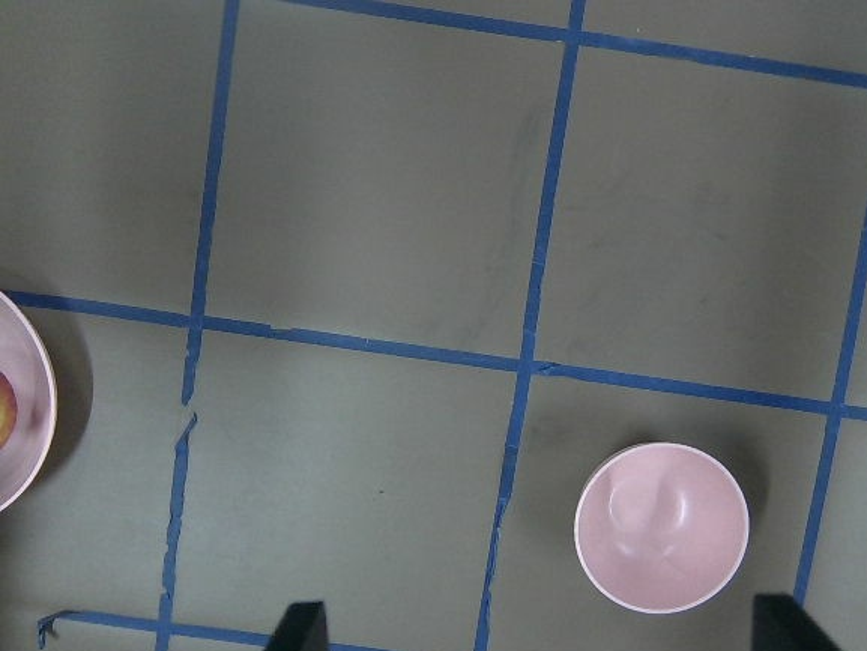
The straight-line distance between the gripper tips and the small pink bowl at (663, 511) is 392 mm.
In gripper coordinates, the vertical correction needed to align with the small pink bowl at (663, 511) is 93 mm down.
